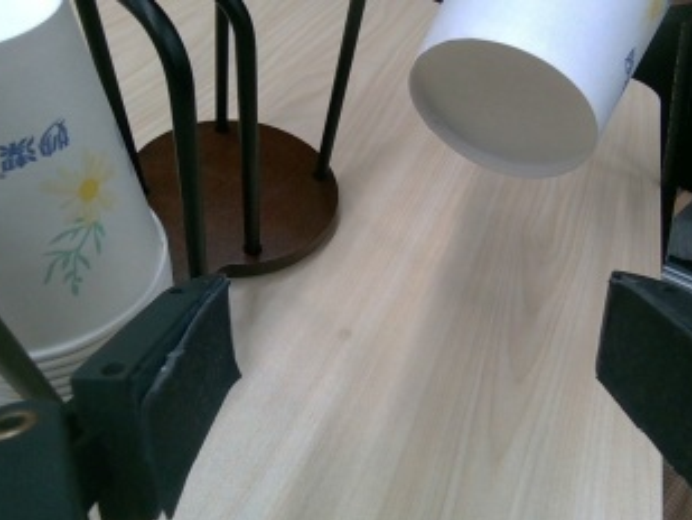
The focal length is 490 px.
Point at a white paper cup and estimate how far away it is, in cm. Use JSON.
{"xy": [525, 61], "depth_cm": 11.1}
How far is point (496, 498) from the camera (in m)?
0.188
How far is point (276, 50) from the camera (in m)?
0.362
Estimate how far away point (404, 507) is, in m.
0.179
